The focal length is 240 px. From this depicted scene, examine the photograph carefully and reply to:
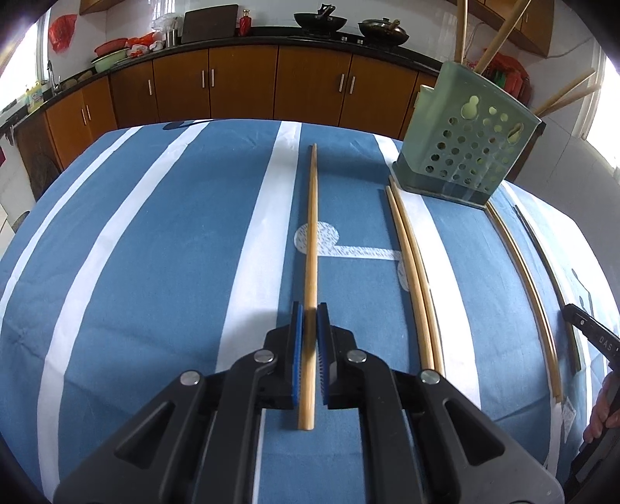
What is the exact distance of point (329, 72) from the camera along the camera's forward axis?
0.990 metres

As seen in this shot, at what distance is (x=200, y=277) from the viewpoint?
13.7 cm

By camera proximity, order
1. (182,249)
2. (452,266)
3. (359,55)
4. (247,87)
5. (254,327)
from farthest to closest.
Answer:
1. (247,87)
2. (359,55)
3. (452,266)
4. (182,249)
5. (254,327)

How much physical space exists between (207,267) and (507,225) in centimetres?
34.0

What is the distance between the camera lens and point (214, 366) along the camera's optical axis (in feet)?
0.346

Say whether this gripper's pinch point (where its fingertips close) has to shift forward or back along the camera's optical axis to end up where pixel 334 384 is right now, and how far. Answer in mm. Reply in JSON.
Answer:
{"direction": "back", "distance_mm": 61}

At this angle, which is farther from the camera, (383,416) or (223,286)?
(223,286)

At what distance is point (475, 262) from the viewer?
178 mm

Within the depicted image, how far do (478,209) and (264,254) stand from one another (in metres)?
0.261

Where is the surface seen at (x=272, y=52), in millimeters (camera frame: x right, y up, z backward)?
(-186, 1032, -893)

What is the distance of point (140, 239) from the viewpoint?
147 mm

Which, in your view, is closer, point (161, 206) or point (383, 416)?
point (383, 416)

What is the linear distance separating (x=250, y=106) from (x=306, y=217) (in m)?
1.298

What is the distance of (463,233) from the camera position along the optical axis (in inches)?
7.91

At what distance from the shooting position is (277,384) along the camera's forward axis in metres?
0.068

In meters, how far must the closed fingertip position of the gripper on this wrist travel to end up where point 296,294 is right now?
0.016

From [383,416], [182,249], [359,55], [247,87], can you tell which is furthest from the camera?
[247,87]

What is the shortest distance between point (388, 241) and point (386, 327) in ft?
0.233

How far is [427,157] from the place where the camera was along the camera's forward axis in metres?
0.197

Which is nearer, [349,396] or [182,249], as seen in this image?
[349,396]

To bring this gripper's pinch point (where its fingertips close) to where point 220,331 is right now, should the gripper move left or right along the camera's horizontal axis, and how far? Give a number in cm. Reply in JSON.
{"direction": "left", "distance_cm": 4.8}

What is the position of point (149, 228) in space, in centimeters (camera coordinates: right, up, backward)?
(-12.4, 1.9, -15.5)

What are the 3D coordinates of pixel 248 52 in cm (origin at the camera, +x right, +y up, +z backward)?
(-31.3, 104.5, -88.0)

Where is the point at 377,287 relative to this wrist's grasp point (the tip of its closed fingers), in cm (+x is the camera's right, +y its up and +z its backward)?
(4.5, 1.2, -1.9)

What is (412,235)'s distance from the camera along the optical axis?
17.9 centimetres

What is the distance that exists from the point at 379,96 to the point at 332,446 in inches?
56.58

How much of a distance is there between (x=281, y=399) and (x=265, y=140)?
0.882ft
